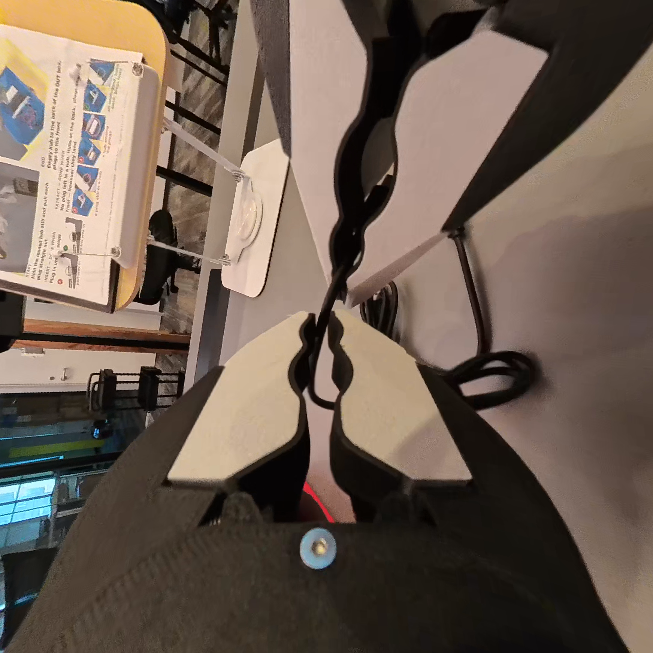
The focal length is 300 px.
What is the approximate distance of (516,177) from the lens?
2.97 inches

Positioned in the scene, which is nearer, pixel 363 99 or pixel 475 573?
pixel 475 573

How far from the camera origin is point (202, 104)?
3294mm

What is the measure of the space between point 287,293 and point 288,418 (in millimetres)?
321

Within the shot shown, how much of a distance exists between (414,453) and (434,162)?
0.243 ft

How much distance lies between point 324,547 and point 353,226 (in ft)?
0.336

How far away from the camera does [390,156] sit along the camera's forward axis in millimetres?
130

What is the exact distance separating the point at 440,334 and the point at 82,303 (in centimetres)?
40.8

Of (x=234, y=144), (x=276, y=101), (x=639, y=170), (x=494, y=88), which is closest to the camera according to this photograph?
(x=494, y=88)

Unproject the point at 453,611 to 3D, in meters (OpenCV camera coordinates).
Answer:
(0.018, 0.040, 0.041)

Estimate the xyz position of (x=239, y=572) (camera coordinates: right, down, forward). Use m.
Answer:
(-0.013, 0.038, 0.044)

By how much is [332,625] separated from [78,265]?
456mm

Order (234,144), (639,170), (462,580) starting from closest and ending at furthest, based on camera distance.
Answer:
(462,580), (639,170), (234,144)

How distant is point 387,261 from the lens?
109mm

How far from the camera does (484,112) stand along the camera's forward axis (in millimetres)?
71

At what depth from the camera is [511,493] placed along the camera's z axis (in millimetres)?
60

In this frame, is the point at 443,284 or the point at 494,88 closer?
the point at 494,88

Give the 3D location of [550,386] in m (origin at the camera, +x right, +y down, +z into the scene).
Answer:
(0.126, 0.034, 0.172)

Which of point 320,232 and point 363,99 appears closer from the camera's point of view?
point 363,99

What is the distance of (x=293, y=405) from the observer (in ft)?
0.260

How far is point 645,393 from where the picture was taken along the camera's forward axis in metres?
0.144

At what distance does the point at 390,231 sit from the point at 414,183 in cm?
1.6

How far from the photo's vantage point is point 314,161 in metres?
0.100
